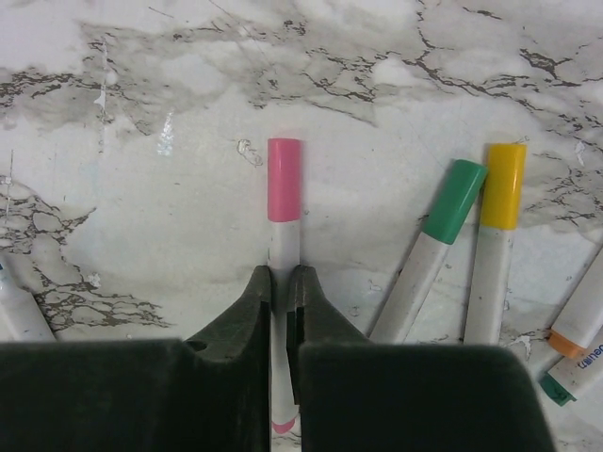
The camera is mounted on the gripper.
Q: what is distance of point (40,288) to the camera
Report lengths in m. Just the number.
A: 0.162
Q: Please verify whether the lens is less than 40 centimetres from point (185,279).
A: Yes
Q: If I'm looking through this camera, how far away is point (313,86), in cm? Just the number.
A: 13.8
